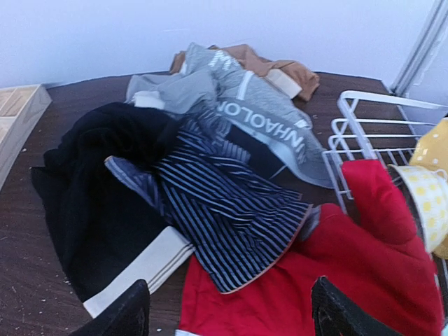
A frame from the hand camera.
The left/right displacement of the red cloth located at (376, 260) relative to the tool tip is 0.117 m to the right.
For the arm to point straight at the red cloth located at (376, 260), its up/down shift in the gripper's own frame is 0.042 m down.
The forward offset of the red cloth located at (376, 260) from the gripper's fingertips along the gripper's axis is 0.047 m.
